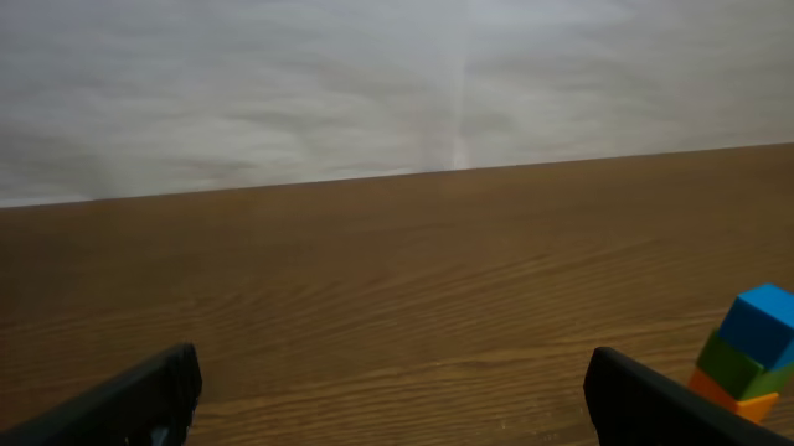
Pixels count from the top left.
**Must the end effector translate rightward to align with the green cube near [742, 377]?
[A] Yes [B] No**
[A] Yes

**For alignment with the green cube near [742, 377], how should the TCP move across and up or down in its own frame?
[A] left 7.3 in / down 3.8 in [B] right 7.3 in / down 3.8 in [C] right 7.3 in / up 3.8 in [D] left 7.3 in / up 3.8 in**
[B] right 7.3 in / down 3.8 in

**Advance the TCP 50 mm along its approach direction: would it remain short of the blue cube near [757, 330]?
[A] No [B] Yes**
[B] Yes

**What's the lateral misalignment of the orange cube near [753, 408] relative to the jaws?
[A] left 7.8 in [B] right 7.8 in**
[B] right 7.8 in

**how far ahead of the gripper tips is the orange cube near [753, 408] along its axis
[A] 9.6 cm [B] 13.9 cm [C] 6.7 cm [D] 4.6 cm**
[A] 9.6 cm

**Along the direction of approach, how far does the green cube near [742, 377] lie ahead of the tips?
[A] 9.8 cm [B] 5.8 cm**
[A] 9.8 cm

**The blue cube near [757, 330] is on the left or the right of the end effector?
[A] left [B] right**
[B] right

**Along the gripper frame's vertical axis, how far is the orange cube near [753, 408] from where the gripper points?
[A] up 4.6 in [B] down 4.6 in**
[B] down 4.6 in

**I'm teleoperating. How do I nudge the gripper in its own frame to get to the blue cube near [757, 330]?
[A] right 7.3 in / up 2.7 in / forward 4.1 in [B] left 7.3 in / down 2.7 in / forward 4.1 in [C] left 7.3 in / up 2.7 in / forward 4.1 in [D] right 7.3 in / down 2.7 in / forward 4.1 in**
[D] right 7.3 in / down 2.7 in / forward 4.1 in

